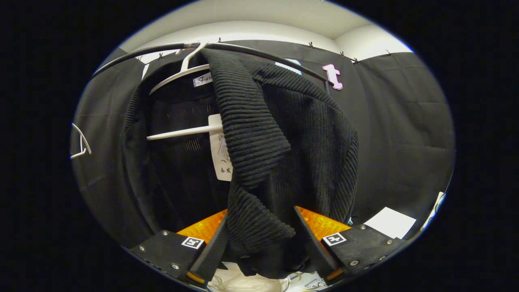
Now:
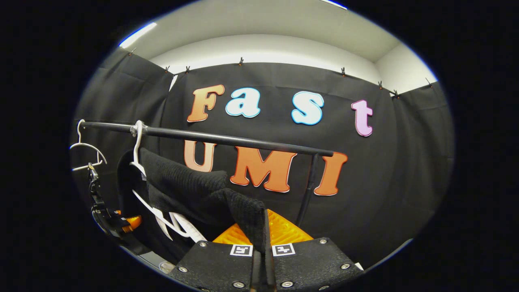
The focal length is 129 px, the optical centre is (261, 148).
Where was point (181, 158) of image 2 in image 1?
hidden
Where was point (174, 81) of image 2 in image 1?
[146, 69]
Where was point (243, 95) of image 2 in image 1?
hidden
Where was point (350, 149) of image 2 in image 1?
hidden
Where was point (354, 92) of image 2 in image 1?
[323, 58]
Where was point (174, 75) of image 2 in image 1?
[145, 64]
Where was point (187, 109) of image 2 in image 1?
hidden
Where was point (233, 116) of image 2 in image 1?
hidden
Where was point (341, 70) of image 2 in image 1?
[309, 44]
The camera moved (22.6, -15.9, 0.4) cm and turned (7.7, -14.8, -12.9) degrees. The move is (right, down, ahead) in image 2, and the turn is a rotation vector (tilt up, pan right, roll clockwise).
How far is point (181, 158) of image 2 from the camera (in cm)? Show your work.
Same point in image 1: hidden, so can't triangulate
Estimated depth ≈ 85.6 cm
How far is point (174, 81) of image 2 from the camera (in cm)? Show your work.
Same point in image 1: (146, 69)
Lens distortion: too large to triangulate
Estimated depth ≈ 95.5 cm
